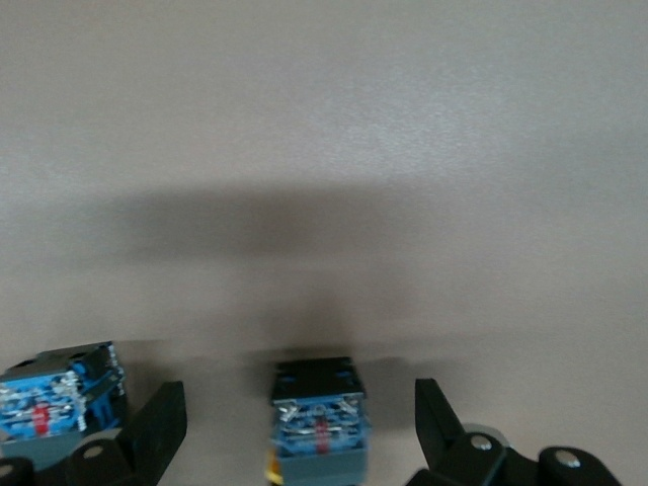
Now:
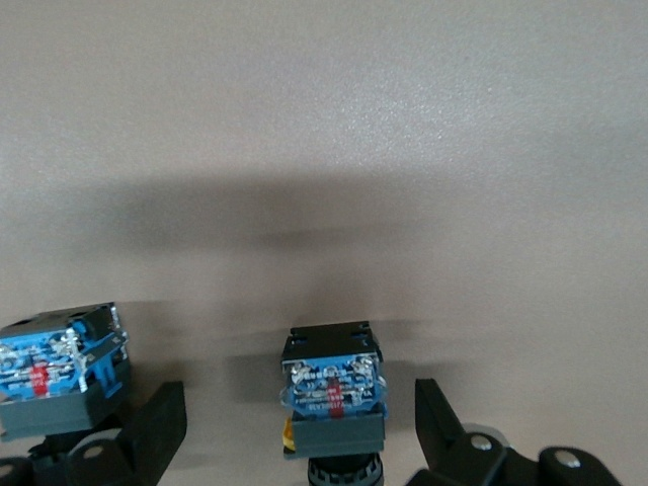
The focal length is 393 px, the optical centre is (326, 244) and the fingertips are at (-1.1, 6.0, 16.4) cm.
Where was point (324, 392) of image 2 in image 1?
[312, 430]
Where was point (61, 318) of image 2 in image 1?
[61, 359]
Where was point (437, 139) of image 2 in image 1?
[432, 150]
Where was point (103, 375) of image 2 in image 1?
[101, 412]
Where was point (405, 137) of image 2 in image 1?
[400, 148]
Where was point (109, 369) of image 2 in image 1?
[107, 406]
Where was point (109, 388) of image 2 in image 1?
[107, 424]
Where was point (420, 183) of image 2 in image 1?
[414, 196]
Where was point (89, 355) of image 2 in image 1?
[88, 395]
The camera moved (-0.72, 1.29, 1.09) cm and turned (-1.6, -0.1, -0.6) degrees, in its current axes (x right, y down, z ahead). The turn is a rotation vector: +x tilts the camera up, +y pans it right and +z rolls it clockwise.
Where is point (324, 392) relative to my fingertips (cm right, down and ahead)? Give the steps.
Same point in image 1: (312, 430)
Lens distortion: small
With the camera's turn undone = (312, 430) rotated by (1.6, 0.1, 0.6) degrees = (311, 417)
Parallax in y = 417 - 392 = 25 px
Pixels from centre = 417 - 244 = 173 px
Depth = (focal length * move down - pixels from centre * move ahead) / parallax = (393 * 1.29 - 173 * 1.09) / 25 = (506.97 - 188.57) / 25 = 318.4 / 25 = 12.7 cm
Right of the camera = (x - centre x) * depth / focal length = (324 - 326) * 12.7 / 393 = -0.1 cm
Down from the camera = (y - centre y) * depth / focal length = (392 - 244) * 12.7 / 393 = 4.8 cm
Offset = (right, down, depth) - fingertips = (-0.1, 4.8, 12.7) - (-1.1, 6.0, 16.4) = (1.0, -1.2, -3.7) cm
Would the fingertips close on that exact spot? maybe
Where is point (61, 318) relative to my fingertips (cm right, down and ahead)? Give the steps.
Same point in image 1: (61, 359)
Lens distortion: small
With the camera's turn undone = (61, 359) rotated by (1.6, 0.1, 0.6) degrees = (63, 344)
Parallax in y = 344 - 318 = 26 px
Pixels from centre = 344 - 244 = 100 px
Depth = (focal length * move down - pixels from centre * move ahead) / parallax = (393 * 1.29 - 100 * 1.09) / 26 = (506.97 - 109) / 26 = 397.97 / 26 = 15.3 cm
Right of the camera: about -10.5 cm
Down from the camera: about 2.9 cm
Offset = (right, down, depth) - fingertips = (-10.5, 2.9, 15.3) - (-1.1, 6.0, 16.4) = (-9.4, -3.1, -1.1) cm
Would the fingertips close on that exact spot? no
